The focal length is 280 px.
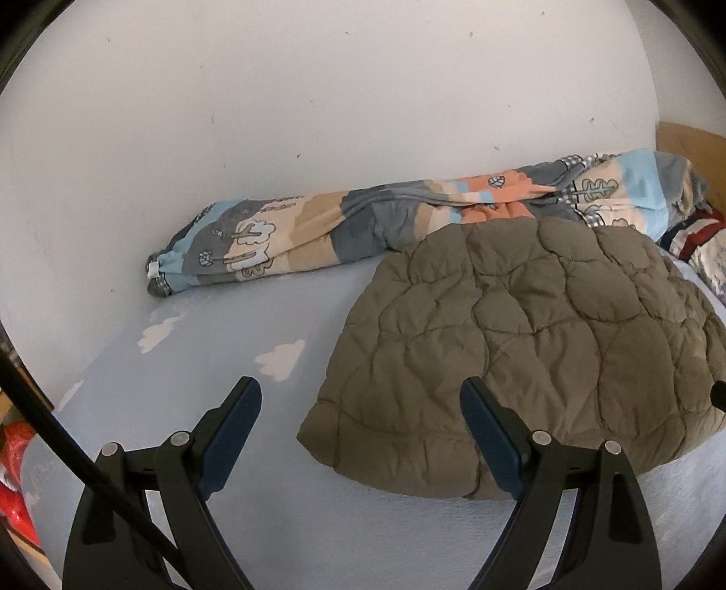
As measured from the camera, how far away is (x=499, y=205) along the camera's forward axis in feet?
1.711

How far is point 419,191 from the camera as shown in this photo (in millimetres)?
559

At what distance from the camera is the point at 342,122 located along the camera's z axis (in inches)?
33.50

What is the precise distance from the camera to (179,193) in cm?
80.4

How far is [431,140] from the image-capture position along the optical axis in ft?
2.725

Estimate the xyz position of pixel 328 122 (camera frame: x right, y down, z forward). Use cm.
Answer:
(-11.9, -65.6, 85.9)

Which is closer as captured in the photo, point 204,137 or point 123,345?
point 123,345

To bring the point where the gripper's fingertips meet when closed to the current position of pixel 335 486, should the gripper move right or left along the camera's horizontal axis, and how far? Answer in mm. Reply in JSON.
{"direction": "left", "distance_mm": 22}

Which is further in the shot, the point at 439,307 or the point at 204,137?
the point at 204,137

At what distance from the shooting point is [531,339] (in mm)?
193

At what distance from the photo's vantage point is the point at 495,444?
75 mm

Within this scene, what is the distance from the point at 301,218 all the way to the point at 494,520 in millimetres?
675

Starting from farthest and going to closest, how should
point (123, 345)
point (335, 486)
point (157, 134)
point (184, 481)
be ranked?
point (157, 134)
point (123, 345)
point (335, 486)
point (184, 481)

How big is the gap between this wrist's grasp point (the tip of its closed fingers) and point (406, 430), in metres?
0.080

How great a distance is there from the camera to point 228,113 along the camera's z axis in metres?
0.871

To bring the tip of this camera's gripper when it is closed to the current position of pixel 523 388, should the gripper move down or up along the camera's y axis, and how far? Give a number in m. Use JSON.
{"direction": "down", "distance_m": 0.024}

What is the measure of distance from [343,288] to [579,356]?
0.422 metres

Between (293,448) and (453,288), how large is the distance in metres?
0.229

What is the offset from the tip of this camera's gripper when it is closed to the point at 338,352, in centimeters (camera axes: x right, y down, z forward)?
(-2.0, 0.9, 11.9)

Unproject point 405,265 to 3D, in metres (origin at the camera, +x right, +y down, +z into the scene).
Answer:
(0.056, -0.048, 0.348)

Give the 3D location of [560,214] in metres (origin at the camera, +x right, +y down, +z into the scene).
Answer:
(0.413, -0.185, 0.450)

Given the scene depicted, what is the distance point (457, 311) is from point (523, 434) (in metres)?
0.179

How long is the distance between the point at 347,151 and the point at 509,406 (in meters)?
0.985

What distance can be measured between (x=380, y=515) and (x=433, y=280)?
245 millimetres

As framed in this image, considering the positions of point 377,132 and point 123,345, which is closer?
point 123,345

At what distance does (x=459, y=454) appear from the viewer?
153 mm

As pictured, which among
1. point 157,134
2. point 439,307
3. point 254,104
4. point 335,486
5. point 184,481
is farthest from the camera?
point 254,104
